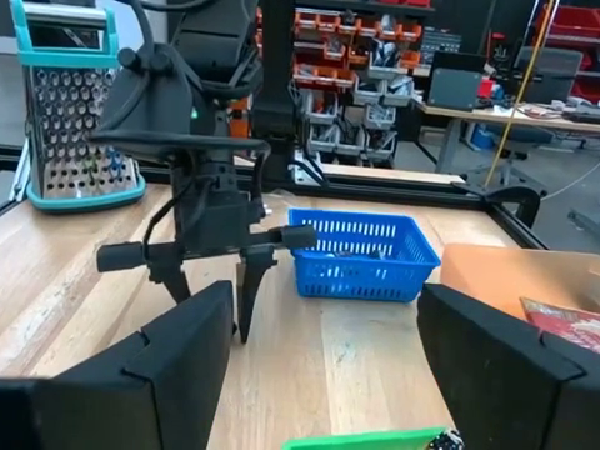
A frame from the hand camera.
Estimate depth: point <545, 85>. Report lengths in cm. approximately 273.8cm
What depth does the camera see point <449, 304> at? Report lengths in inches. approximately 3.6in
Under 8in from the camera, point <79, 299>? no
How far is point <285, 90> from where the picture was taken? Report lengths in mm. approximately 584mm
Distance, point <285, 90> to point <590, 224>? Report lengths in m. approximately 2.907m
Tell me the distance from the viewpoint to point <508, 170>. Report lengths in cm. approximately 331.1cm
